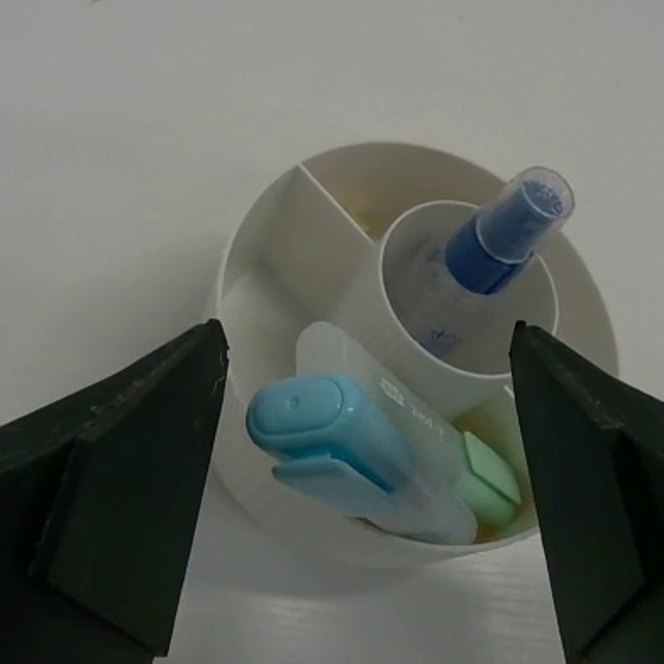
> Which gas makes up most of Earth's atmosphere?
Nitrogen
> How far across, left or right, is the green marker at pixel [488, 475] from the jaws?
right: 3.6 centimetres
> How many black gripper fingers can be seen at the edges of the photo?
Two
> my fingertips and the light blue marker at pixel [339, 429], less than 6 centimetres apart?
yes
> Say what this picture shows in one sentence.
The picture shows a round white desk organizer holding a few stationery-like items, seen from above between two black gripper fingers.
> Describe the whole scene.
A round white organizer with several compartments stands on a white surface. It holds a light blue marker, a pale marker-like item with a green end, and a clear-capped item with a dark blue top in its inner round section. Two dark gripper fingers reach in from the left and right.
